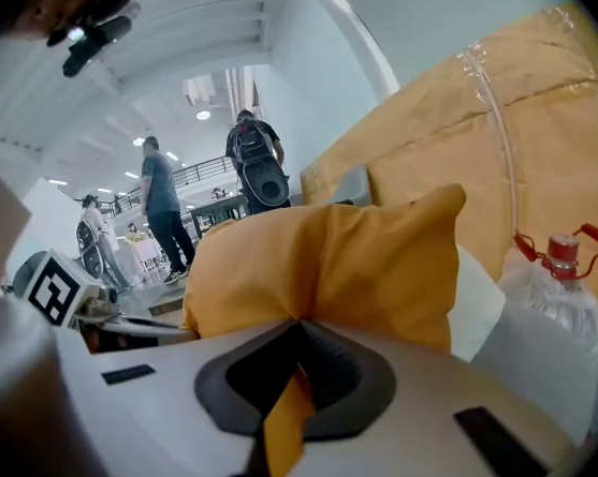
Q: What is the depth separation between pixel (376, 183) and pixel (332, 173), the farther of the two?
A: ~0.36m
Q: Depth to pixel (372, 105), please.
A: ~0.61m
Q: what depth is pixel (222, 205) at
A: ~2.13m
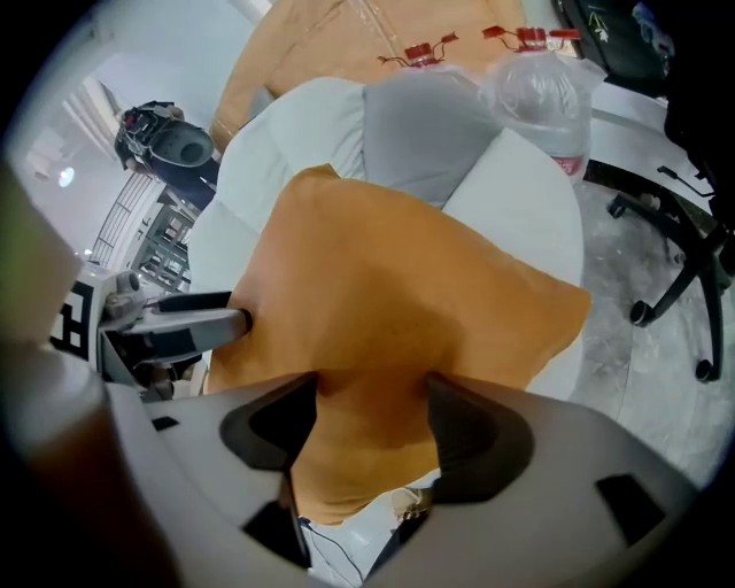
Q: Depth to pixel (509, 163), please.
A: ~0.16m
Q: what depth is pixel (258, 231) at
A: ~0.40m
